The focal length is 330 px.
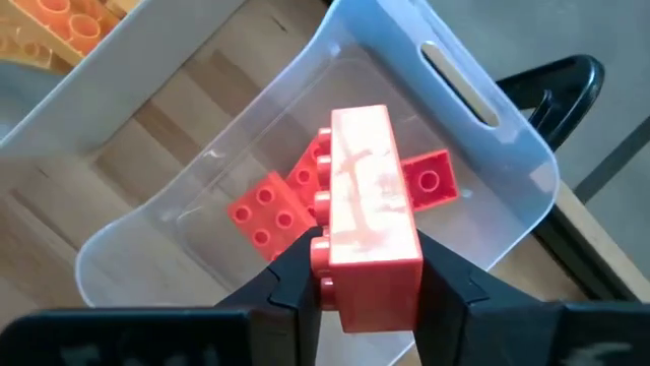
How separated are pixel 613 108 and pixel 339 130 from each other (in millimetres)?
1422

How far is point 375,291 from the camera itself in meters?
0.077

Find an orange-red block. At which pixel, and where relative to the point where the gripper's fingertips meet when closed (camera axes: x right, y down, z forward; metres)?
(362, 203), offset (-0.003, -0.014, -0.025)

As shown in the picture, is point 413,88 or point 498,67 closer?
point 413,88

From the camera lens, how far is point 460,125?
0.665ft

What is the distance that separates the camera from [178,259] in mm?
223

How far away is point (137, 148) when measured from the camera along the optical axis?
21.4 cm

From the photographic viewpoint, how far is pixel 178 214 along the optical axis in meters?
0.220

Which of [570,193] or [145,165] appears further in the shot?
[570,193]

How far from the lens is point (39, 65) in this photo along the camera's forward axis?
0.184 metres

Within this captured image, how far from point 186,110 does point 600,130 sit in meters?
1.374

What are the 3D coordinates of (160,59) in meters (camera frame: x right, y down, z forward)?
(-0.094, -0.069, 0.180)

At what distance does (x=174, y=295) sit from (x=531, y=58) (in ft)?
4.113

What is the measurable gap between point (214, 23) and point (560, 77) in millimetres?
220

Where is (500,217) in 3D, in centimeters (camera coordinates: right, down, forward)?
(12.3, 2.4, 23.9)

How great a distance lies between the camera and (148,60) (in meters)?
0.169

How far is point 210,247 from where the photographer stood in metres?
0.224

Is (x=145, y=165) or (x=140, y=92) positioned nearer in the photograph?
(x=140, y=92)
